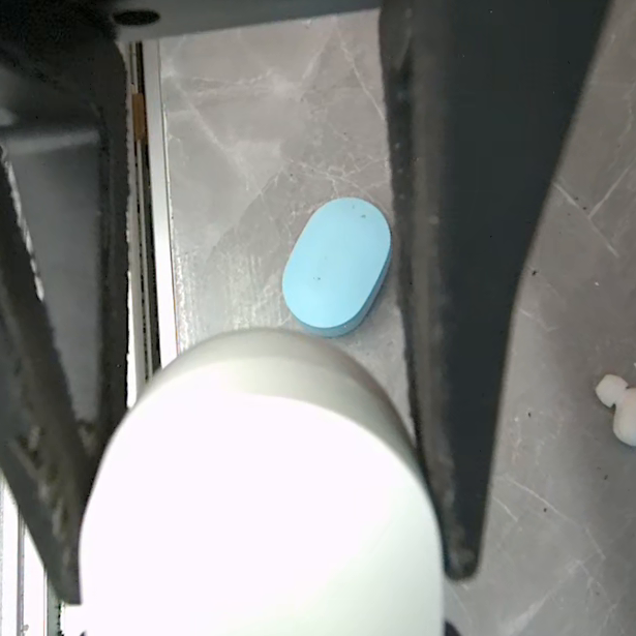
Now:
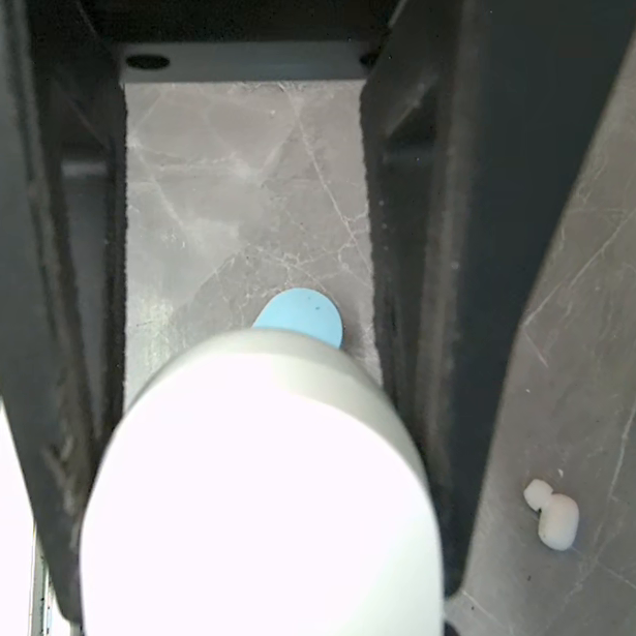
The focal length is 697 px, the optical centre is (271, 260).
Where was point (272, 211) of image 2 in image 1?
[313, 124]
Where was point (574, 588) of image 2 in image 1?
out of view
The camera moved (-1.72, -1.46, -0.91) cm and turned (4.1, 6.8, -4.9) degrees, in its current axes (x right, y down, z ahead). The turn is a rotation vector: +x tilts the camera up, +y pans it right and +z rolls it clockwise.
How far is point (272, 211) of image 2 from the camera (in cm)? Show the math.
In image 1: (313, 124)
Lens distortion: small, but non-square pixels can throw off triangulation
Depth by eye ~ 37.3 cm
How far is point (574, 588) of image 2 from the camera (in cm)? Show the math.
In image 1: out of view, so can't triangulate
Depth by eye ~ 29.6 cm
